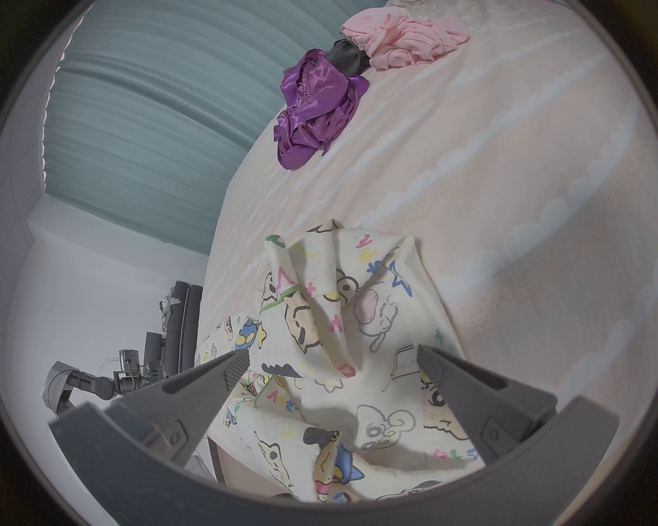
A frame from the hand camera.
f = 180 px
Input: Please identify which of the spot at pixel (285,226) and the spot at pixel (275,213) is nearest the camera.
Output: The spot at pixel (285,226).
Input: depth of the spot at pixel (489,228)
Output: 3.1 inches.
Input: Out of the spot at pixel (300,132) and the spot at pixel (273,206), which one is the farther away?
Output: The spot at pixel (273,206).
